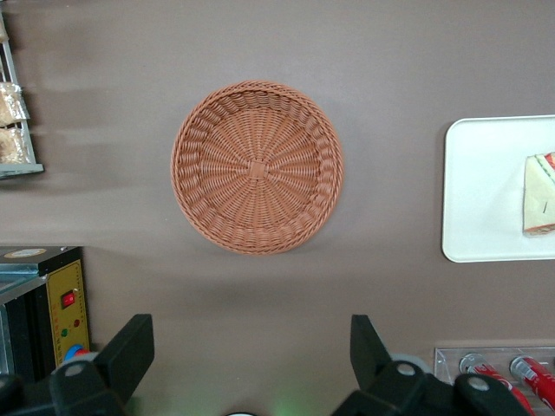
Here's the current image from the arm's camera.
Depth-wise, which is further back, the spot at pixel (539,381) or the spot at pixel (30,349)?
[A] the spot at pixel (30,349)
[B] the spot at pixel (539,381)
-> [B]
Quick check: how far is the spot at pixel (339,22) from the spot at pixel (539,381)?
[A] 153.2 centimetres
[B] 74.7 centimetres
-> [B]
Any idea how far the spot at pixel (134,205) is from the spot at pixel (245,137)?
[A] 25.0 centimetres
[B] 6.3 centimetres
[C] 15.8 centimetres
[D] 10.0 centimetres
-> [A]
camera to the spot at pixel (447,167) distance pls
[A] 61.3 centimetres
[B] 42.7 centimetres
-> [A]
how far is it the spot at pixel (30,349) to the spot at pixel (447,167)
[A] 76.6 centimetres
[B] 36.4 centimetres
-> [A]
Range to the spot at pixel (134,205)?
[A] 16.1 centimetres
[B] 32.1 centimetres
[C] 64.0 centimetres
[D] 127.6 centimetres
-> [C]
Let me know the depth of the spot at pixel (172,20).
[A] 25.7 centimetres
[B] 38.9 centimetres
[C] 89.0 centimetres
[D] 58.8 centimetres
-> [D]
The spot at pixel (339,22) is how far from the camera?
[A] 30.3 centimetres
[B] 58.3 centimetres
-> [B]
